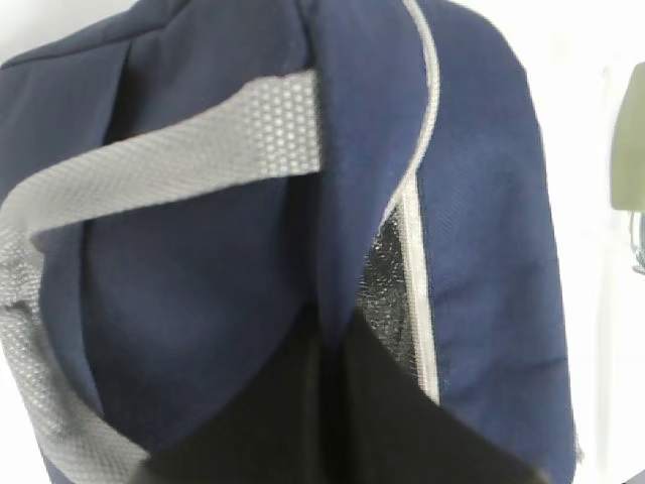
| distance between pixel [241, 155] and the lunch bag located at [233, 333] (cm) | 5.3 |
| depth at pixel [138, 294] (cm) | 13.7 |
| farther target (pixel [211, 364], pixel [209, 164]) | pixel [211, 364] |
